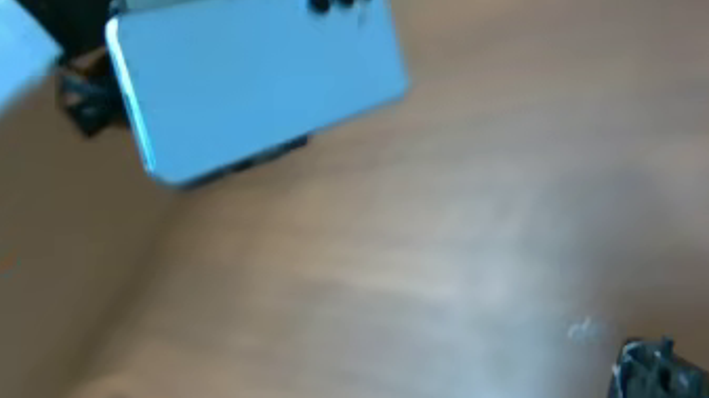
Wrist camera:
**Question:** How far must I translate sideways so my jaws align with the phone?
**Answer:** Should be 14 millimeters left.

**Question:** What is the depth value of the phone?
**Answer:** 304 millimeters.

